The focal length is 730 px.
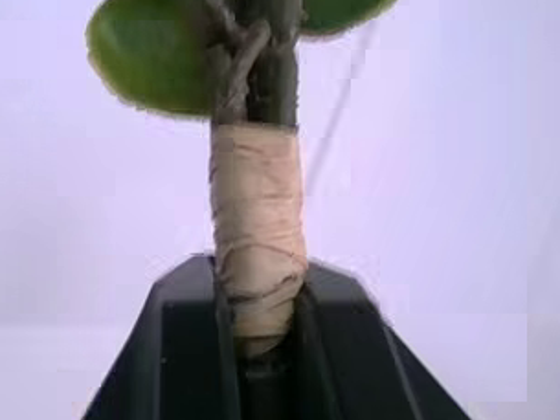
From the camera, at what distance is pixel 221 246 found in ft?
0.29

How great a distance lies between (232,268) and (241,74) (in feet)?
0.08

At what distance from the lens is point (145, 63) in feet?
0.33

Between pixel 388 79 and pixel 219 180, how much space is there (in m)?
0.54

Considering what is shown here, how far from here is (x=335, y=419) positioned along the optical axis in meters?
0.07

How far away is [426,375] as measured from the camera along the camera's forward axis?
0.245ft

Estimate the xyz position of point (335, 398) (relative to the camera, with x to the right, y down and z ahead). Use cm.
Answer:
(0.5, 1.8, 6.9)

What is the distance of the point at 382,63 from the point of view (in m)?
0.60

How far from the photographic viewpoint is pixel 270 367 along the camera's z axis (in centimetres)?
8.3

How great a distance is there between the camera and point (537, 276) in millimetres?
760

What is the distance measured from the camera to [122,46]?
10.1cm

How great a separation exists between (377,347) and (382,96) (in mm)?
548

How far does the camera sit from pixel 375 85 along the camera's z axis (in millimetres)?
602

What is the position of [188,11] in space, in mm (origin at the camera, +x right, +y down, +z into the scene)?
(-12, -26, 96)

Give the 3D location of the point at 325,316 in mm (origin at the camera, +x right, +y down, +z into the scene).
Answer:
(5, 12, 81)
